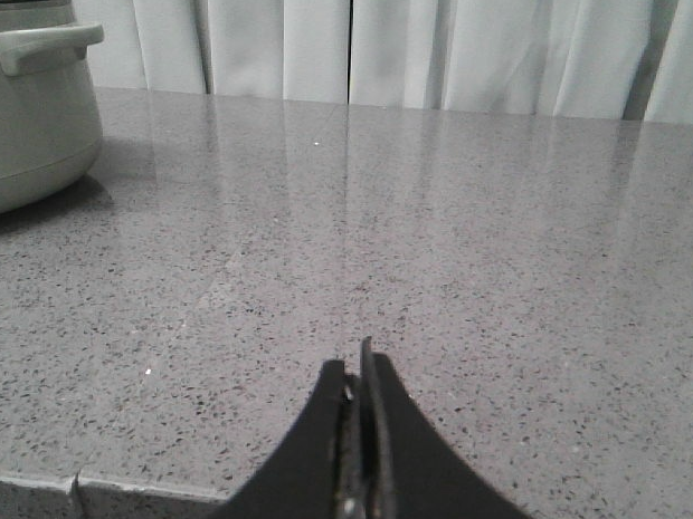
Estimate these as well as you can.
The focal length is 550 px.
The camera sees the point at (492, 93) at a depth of 71 centimetres.
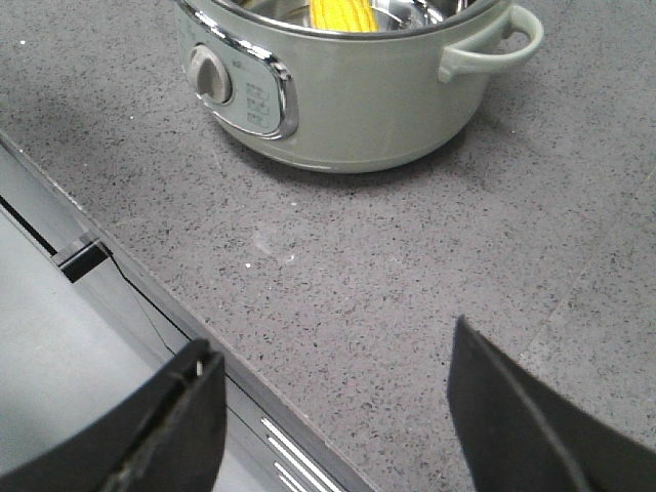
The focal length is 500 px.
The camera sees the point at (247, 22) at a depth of 30 centimetres.
